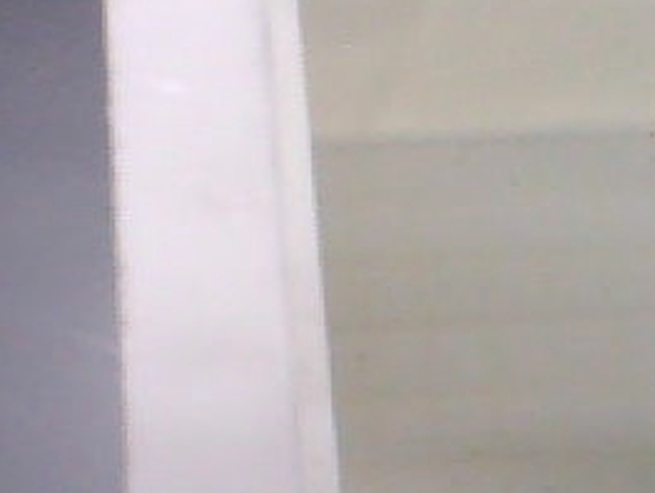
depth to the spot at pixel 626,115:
0.33 m
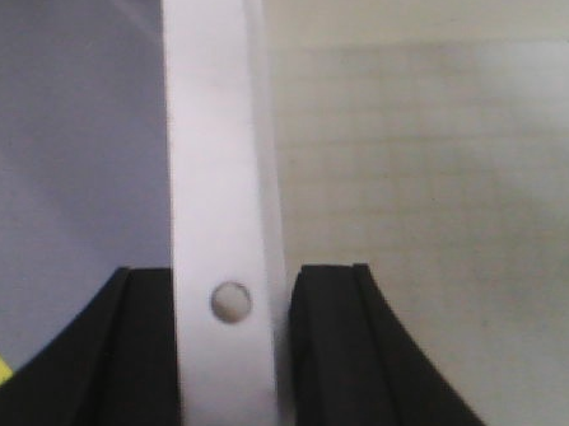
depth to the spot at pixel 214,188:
0.10 m
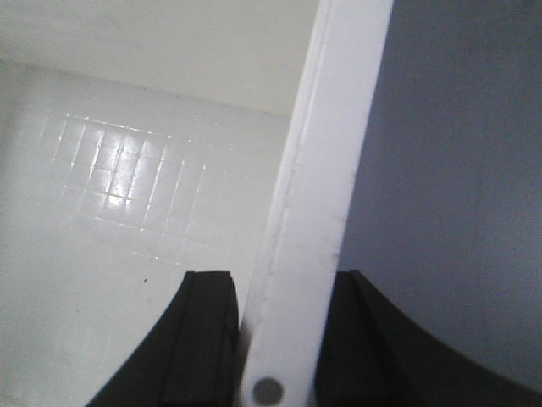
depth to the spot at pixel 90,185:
0.33 m
